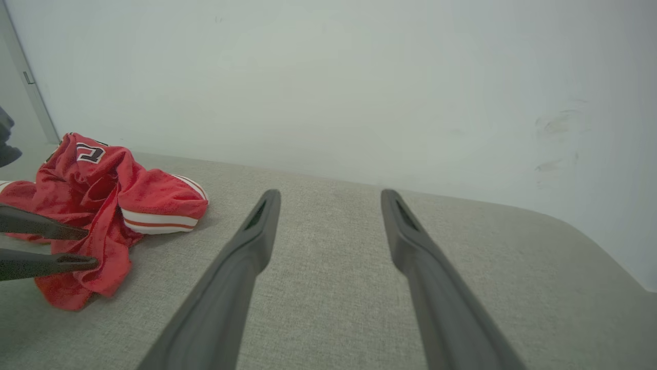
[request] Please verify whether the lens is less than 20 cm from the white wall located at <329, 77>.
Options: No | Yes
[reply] No
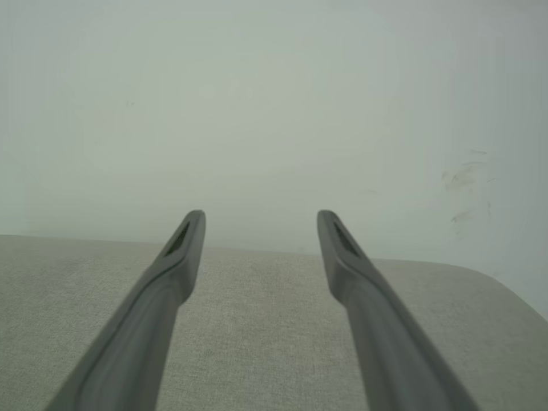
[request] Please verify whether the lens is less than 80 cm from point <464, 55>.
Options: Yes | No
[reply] Yes
